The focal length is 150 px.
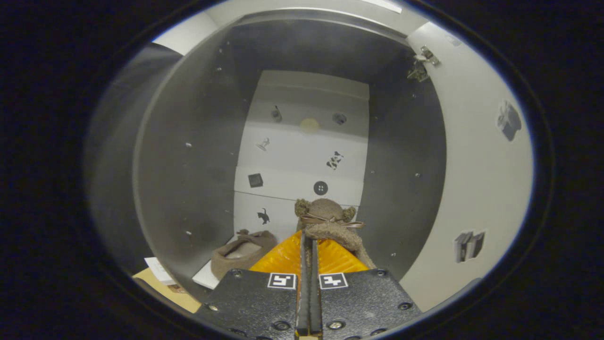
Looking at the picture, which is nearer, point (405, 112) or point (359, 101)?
point (405, 112)

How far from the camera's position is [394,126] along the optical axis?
269 mm

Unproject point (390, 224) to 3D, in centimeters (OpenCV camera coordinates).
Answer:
(15.3, 10.2, 24.2)

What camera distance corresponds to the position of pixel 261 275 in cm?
6.6

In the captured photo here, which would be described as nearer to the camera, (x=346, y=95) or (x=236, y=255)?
(x=236, y=255)

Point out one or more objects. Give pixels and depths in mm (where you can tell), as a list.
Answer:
- white card (158,270)
- brown fuzzy shoe (330,222)
- open shoe cabinet (188,156): 188 mm
- white cabinet door (476,179)

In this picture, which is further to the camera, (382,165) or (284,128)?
(284,128)

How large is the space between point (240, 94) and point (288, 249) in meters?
0.380

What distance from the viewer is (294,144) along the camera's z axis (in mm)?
397

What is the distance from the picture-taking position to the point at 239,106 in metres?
0.320

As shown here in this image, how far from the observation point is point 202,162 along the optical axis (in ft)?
0.749

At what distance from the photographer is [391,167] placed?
275mm

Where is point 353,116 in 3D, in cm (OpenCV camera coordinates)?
(13.5, -19.5, 40.2)

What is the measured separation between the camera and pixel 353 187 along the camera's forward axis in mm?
404

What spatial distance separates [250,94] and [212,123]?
198 mm

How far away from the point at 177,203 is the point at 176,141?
0.103 meters

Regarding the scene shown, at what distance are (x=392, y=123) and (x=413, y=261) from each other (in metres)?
0.296

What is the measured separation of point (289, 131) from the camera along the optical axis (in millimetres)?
395
